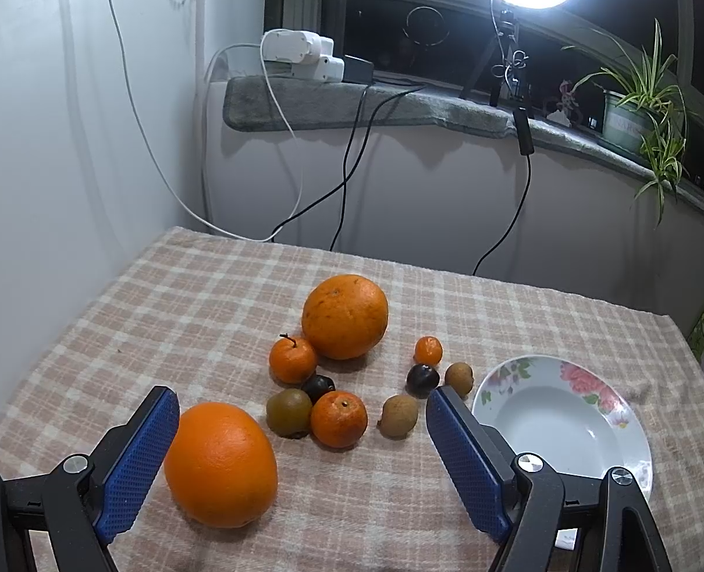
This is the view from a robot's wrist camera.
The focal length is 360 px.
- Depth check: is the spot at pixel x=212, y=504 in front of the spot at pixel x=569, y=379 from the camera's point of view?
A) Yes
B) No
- A
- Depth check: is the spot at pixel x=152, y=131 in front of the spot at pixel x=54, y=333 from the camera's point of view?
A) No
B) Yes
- A
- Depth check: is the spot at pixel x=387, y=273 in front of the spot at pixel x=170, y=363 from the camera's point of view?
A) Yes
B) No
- B
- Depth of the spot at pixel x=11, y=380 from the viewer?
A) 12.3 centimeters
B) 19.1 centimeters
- B
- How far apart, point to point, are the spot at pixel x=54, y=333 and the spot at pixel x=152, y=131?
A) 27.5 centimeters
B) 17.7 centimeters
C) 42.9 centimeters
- A
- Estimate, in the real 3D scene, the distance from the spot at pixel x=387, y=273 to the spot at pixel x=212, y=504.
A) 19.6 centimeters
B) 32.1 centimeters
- B
